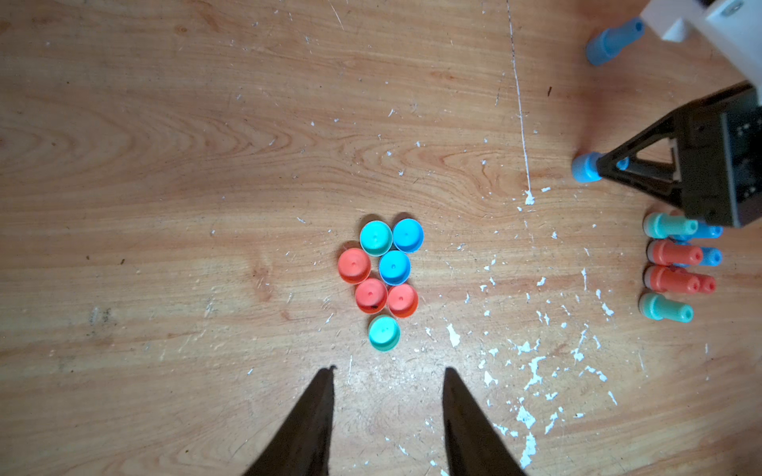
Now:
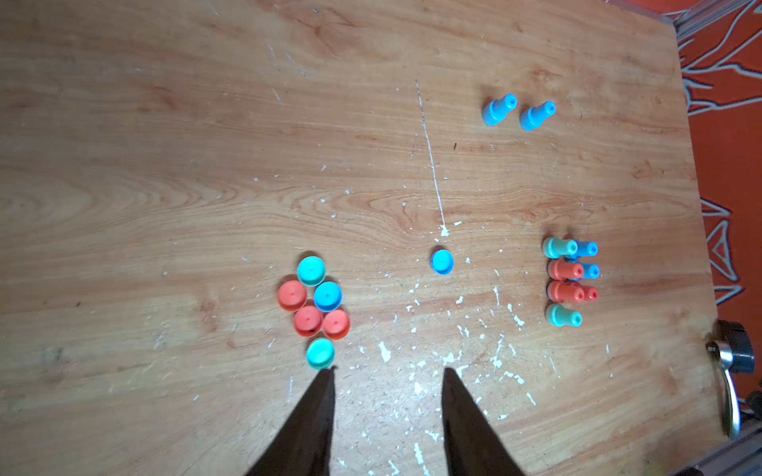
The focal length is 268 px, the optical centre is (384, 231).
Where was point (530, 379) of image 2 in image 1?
[614, 376]
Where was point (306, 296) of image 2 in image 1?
[369, 267]
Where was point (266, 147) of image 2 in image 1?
[325, 83]
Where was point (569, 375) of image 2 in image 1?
[659, 374]
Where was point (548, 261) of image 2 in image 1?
[649, 241]
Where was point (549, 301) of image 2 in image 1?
[645, 289]
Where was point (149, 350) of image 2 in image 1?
[199, 317]
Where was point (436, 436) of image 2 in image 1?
[504, 430]
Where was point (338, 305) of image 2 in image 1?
[405, 278]
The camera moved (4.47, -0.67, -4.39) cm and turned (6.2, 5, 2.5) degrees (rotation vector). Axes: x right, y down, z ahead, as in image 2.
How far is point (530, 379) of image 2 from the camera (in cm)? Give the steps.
Same point in image 1: (614, 376)
Lens distortion: small, but non-square pixels can throw off triangulation
Depth by eye ≈ 33.0 cm
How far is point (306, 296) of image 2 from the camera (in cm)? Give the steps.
Same point in image 1: (369, 267)
Lens distortion: small
Without the rotation = (369, 267) rotated by (-6.2, -5, -2.5) degrees = (347, 299)
Shift in x = 347 - 306 = 41 px
Pixels from centre = 347 - 384 = -37 px
Depth = (focal length · move right - pixels from centre · move ahead) / shift = (268 · 4.47 - (-37) · (-4.39)) / 41 = (1197.96 - 162.43) / 41 = 1035.53 / 41 = 25.3 cm
